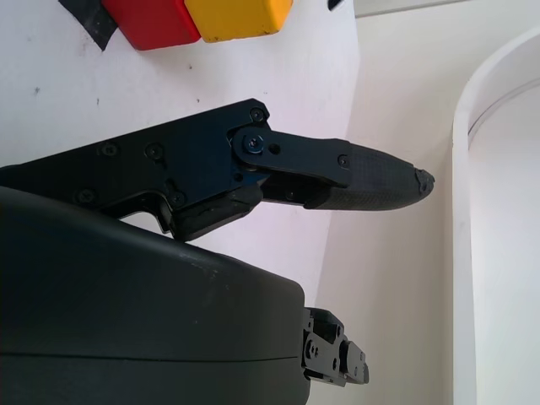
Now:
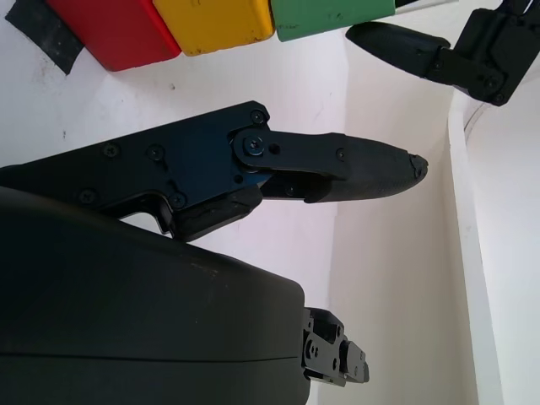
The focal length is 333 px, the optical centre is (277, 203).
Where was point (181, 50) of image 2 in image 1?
[201, 36]
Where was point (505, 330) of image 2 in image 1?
[488, 324]
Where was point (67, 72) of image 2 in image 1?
[102, 49]
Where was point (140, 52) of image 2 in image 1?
[165, 35]
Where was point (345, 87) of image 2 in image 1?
[355, 79]
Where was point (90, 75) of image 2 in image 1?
[121, 52]
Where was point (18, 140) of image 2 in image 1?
[61, 103]
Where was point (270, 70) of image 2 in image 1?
[281, 58]
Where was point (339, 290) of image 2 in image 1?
[333, 276]
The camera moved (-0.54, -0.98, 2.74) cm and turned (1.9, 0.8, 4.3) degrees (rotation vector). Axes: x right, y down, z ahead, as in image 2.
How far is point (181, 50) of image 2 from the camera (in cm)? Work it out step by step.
Match in image 1: (201, 36)
Lens distortion: small
Without the rotation = (201, 36) rotated by (-1.9, -0.8, -4.3) degrees = (186, 55)
Shift in x = 186 − 181 = 5 px, too small to triangulate
Estimated depth ≈ 15.5 cm
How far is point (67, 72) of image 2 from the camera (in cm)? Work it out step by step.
Match in image 1: (102, 49)
Lens distortion: small
Without the rotation = (102, 49) rotated by (-1.9, -0.8, -4.3) degrees = (88, 75)
Shift in x = 88 − 67 = 21 px
Pixels from centre = 88 − 277 = -189 px
Depth = (focal length × move right − pixels from centre × move ahead) ÷ shift = (333 × (-0.54) − (-189) × 2.74) ÷ 21 = (-179.82 − (-517.86)) ÷ 21 = 338.04 ÷ 21 = 16.1 cm
